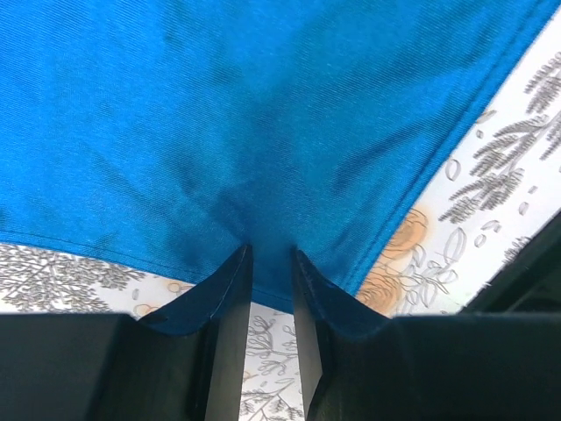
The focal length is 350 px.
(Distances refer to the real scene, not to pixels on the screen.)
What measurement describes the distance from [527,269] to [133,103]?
18.7 cm

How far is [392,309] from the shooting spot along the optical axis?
176mm

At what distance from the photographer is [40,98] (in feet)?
0.366

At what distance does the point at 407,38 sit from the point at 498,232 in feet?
0.317

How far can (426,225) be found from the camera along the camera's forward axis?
0.147 m

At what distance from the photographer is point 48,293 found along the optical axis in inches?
6.38

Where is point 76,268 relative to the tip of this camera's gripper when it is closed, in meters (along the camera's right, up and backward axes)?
(-0.088, -0.007, -0.004)

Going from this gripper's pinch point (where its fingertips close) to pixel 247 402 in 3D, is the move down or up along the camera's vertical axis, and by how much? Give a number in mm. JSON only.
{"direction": "down", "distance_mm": 105}

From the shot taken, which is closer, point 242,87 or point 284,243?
point 242,87

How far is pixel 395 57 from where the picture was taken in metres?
0.108

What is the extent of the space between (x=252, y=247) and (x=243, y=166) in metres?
0.035

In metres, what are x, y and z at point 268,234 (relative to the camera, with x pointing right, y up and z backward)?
(-0.002, -0.009, -0.143)

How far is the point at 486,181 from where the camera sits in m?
0.135

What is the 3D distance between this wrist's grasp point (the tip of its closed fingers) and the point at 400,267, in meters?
0.062

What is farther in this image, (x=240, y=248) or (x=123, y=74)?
(x=240, y=248)

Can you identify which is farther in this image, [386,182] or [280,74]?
[386,182]

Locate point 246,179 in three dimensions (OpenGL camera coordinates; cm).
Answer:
(-1.0, 1.3, -13.0)

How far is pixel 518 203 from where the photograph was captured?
142 mm

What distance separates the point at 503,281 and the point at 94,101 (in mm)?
194

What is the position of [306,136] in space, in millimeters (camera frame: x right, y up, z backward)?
(12, 27, -122)

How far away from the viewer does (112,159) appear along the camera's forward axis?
124 millimetres

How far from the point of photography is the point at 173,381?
0.045 m

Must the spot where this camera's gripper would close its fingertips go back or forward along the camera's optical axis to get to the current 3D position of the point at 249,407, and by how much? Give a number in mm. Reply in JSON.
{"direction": "forward", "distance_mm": 78}

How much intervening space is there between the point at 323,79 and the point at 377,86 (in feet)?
0.060

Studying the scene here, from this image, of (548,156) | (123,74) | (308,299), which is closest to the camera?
(308,299)

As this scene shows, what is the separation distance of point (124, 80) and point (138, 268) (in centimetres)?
8.1

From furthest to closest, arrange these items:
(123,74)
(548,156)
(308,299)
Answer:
(548,156)
(123,74)
(308,299)
